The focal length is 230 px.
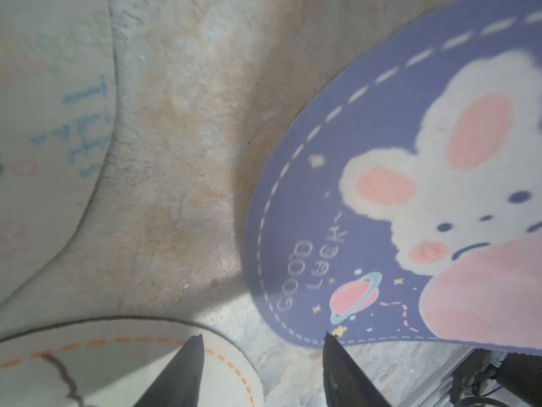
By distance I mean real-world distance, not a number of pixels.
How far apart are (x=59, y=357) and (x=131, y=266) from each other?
3.8cm

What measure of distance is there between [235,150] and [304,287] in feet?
0.25

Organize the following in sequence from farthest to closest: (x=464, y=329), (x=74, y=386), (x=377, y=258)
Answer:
(x=464, y=329) → (x=377, y=258) → (x=74, y=386)

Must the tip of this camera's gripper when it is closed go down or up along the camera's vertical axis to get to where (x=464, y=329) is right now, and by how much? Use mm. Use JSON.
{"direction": "down", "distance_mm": 23}

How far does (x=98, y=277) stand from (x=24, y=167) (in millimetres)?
38

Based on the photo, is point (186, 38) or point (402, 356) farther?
point (402, 356)

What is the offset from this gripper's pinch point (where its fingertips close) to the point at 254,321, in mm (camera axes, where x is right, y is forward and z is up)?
(-7, 23, -5)

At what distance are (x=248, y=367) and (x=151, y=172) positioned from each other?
10.7 cm

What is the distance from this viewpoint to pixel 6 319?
69 millimetres

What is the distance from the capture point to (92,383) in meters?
0.09

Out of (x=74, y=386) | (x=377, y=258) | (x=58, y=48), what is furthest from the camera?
(x=377, y=258)

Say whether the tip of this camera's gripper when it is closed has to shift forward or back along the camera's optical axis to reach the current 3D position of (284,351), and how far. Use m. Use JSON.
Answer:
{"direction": "forward", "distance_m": 0.039}

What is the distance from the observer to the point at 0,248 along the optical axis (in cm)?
6.4

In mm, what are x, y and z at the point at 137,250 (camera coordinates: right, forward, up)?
(-49, 82, -16)

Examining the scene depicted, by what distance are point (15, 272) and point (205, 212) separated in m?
0.06

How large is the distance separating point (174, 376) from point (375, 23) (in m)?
0.15

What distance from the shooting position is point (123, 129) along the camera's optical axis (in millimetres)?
73

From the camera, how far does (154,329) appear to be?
0.09 meters

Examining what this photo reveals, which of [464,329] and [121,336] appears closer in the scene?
[121,336]

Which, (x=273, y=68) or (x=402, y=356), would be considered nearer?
(x=273, y=68)

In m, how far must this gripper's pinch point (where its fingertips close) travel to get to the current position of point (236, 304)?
0.02

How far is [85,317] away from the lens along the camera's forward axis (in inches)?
3.11

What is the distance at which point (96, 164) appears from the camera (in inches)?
2.77

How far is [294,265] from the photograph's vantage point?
11.5 centimetres

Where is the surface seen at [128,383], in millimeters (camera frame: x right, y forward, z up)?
(-60, 92, -70)

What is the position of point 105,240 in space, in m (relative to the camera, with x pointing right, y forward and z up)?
(-0.057, 0.077, -0.012)

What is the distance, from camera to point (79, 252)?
7.4cm
